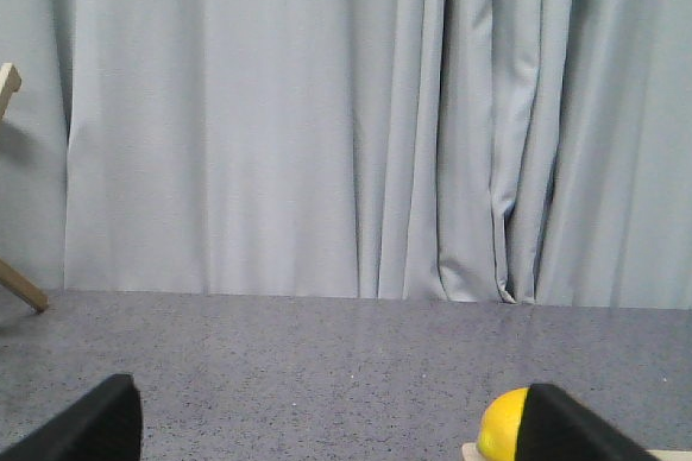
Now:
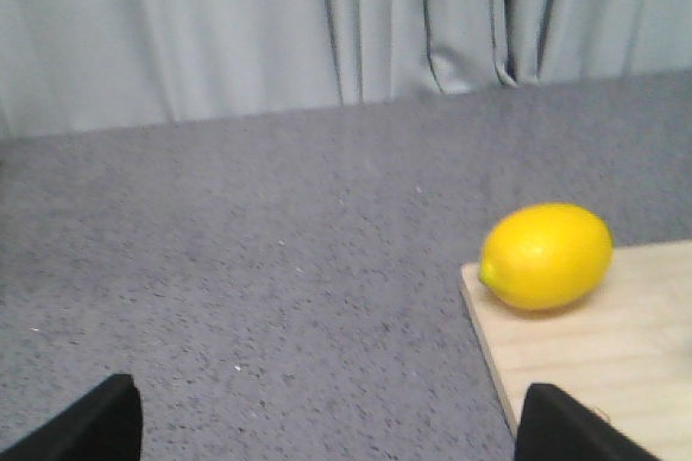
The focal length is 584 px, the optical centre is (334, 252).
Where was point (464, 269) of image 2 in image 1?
[464, 447]
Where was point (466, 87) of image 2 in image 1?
[470, 297]
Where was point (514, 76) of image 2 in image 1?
[513, 295]
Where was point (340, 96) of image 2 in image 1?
[359, 290]
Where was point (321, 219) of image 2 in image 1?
[333, 388]
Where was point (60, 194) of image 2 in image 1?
[98, 338]
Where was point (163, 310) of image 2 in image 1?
[176, 449]
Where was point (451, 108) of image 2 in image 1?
[457, 314]
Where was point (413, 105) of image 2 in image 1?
[423, 306]
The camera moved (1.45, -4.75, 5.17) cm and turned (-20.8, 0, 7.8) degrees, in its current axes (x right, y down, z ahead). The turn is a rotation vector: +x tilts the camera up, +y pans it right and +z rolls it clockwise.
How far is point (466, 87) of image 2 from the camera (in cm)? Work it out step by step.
Match in image 1: (470, 297)
Lens distortion: small
With the camera's turn undone = (470, 297) rotated by (20.8, 0, -7.8) degrees = (466, 61)
Disparity in y = 61 - 87 = -26 px
Pixels from centre = 61 - 252 = -191 px
Depth = (focal length * move down - pixels from centre * move ahead) / disparity = (584 * (-4.75) - (-191) * 5.17) / (-26) = (-2774 - (-987.47)) / (-26) = -1786.53 / (-26) = 68.7 cm
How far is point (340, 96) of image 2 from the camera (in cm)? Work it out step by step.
Match in image 1: (359, 290)
Lens distortion: small
With the camera's turn undone = (359, 290) rotated by (20.8, 0, -7.8) degrees = (350, 69)
Disparity in y = 69 - 96 = -27 px
Pixels from centre = 69 - 252 = -183 px
Depth = (focal length * move down - pixels from centre * move ahead) / disparity = (584 * (-4.75) - (-183) * 5.17) / (-27) = (-2774 - (-946.11)) / (-27) = -1827.89 / (-27) = 67.7 cm
